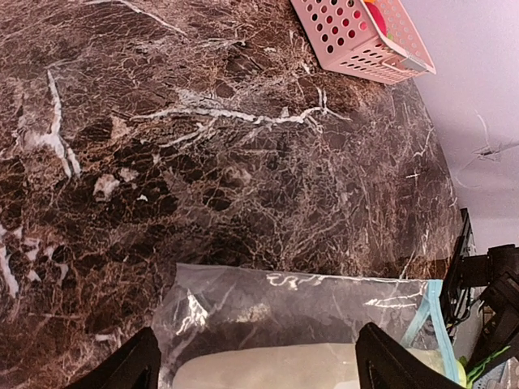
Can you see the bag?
Yep.
